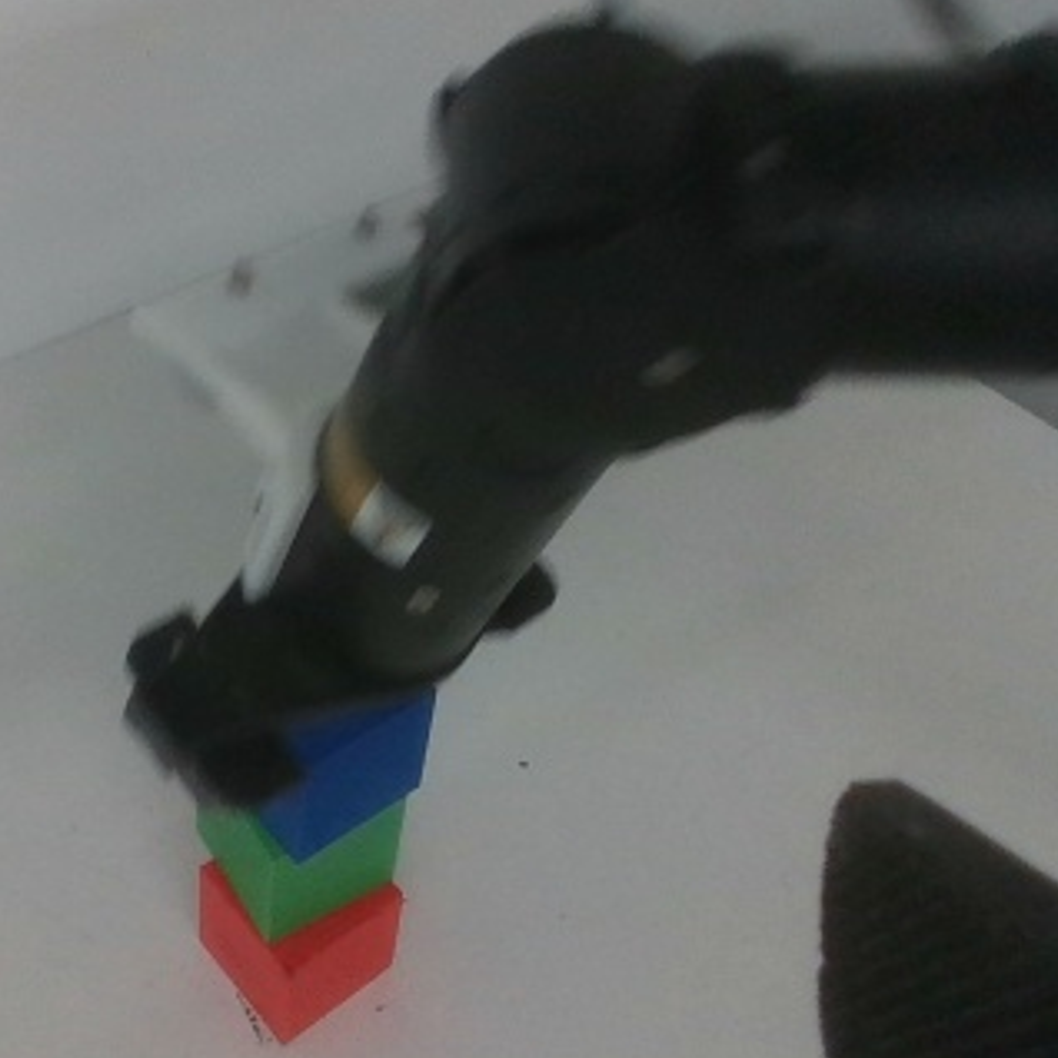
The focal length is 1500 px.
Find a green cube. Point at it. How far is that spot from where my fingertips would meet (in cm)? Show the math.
Where the fingertips would meet: at (376, 891), depth ≈ 11.9 cm
Green cube: at (287, 889), depth ≈ 47.4 cm
Ahead = object depth − fingertip depth = 47.4 − 11.9 = 35.5 cm
Right of the fingertips ≈ -1.7 cm
Down from the fingertips ≈ 8.5 cm
Straight-line distance = √(ahead² + right² + down²) = √(35.5² + (-1.7)² + 8.5²) = 36.5 cm
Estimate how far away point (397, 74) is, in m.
0.839
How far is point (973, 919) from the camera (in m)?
0.094
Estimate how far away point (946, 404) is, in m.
0.766
